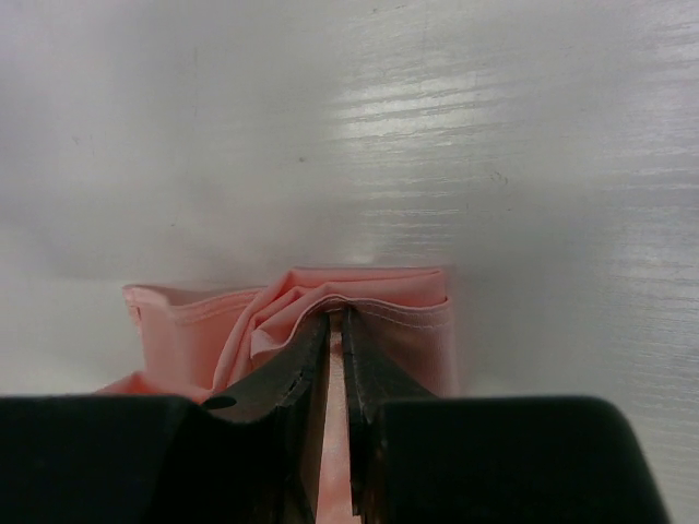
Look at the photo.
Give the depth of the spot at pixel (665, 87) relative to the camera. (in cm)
9.8 centimeters.
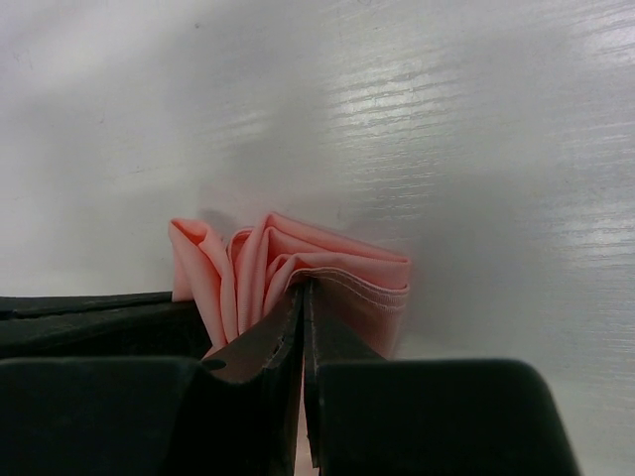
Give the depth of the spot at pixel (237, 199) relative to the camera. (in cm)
15.5 centimeters.
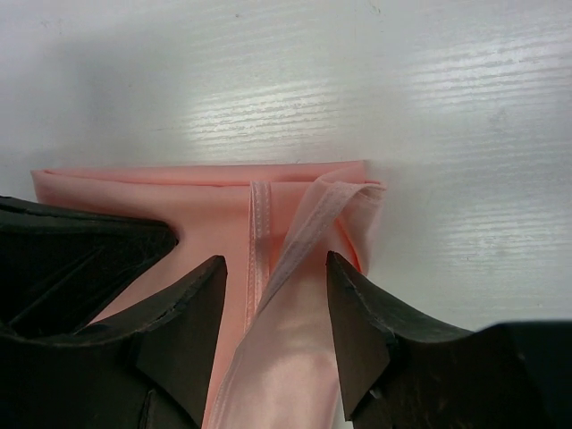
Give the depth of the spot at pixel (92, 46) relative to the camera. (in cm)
18.7 centimeters.
